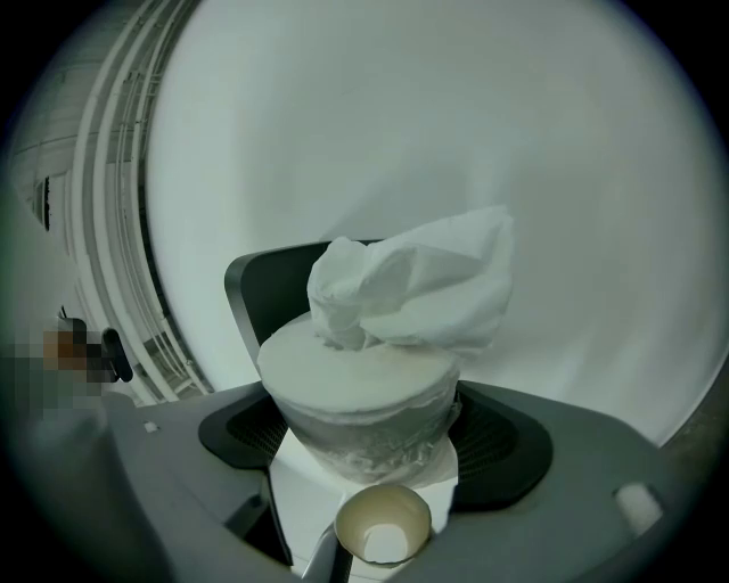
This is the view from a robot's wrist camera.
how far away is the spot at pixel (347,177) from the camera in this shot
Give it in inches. The depth is 3.9 inches.
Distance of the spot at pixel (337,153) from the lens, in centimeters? Estimated at 9.4 centimeters.
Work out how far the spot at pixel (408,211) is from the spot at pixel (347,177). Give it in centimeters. Somewhere around 4.5 centimeters.
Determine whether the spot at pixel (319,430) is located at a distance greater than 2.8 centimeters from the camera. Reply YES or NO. YES
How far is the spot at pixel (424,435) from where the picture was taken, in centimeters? Estimated at 6.9 centimeters.
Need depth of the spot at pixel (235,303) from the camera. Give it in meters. Estimated at 0.085 meters.
